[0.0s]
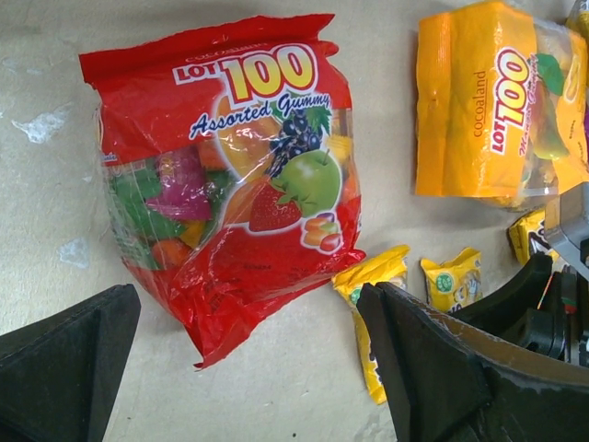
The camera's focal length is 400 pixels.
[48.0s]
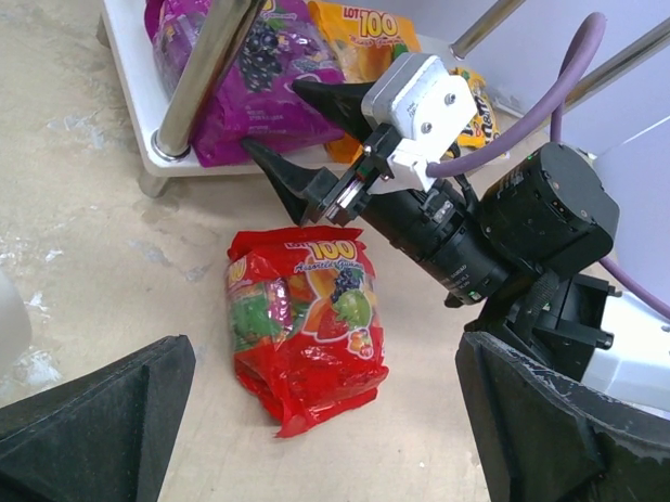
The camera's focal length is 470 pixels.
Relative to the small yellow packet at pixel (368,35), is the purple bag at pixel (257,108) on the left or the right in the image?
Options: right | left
left

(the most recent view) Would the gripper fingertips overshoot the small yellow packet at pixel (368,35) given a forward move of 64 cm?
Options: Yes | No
Yes

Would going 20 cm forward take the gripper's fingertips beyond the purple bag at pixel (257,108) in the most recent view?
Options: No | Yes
No

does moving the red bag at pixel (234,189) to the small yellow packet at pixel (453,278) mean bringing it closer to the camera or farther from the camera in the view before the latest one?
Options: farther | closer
farther

